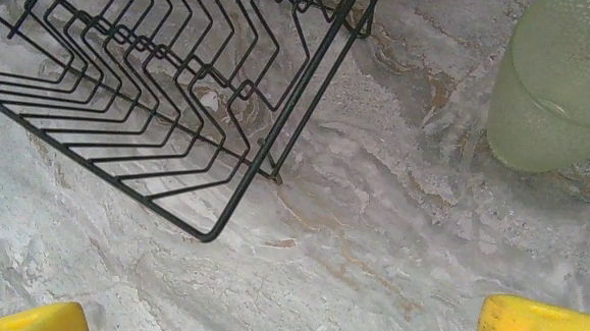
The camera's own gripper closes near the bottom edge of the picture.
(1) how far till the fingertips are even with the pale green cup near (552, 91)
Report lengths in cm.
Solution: approximately 11.0 centimetres
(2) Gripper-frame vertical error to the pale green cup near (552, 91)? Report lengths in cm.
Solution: 2.6 centimetres up
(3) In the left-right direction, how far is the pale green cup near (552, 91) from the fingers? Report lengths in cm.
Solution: 12.6 centimetres right
